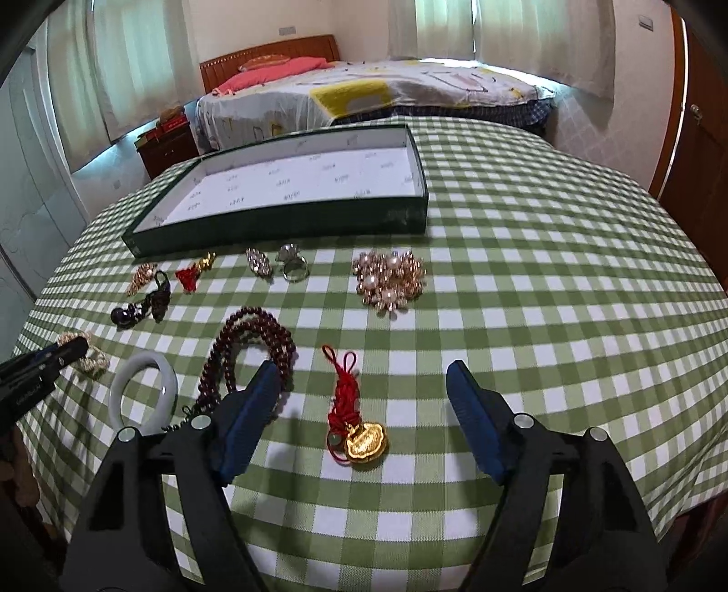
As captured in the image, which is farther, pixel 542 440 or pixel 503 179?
pixel 503 179

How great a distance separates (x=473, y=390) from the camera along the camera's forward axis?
0.292 feet

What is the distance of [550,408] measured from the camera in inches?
4.62

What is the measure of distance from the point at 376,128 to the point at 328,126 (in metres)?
0.272

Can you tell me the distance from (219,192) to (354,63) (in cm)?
242.5

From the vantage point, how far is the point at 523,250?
0.199 metres

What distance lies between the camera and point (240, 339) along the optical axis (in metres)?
0.168

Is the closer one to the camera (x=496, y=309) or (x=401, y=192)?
(x=496, y=309)

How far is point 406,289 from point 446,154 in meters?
0.257

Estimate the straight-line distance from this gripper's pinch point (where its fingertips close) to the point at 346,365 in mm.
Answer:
15

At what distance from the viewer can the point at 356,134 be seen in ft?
1.119

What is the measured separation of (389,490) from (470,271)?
0.489ft

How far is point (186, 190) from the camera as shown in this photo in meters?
0.341

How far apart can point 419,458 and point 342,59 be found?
3.125 metres

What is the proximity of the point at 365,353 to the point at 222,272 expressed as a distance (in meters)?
0.144

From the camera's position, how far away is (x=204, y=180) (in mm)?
369

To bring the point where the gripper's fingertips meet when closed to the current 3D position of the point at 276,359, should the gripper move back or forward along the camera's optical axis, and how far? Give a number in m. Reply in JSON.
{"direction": "forward", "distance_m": 0.019}

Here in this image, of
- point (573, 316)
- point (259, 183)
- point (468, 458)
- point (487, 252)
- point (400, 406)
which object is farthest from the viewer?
point (259, 183)

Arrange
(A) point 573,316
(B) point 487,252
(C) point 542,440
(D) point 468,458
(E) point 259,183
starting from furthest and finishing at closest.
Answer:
(E) point 259,183, (B) point 487,252, (A) point 573,316, (D) point 468,458, (C) point 542,440

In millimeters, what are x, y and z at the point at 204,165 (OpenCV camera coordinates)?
(-261, -211, 372)

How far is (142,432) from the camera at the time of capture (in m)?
0.116

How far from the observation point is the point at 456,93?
2.375ft

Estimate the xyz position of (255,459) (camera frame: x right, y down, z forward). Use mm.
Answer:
(-55, 84, 117)

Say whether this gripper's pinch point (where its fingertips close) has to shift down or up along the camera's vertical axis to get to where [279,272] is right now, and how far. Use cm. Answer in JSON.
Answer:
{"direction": "up", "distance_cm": 5.3}

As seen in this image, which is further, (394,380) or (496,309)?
(496,309)

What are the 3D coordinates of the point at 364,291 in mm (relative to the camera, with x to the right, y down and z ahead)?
(0, -2, 182)

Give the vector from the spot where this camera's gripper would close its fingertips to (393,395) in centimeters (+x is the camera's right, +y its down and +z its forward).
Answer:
(1.4, 1.5, 0.7)
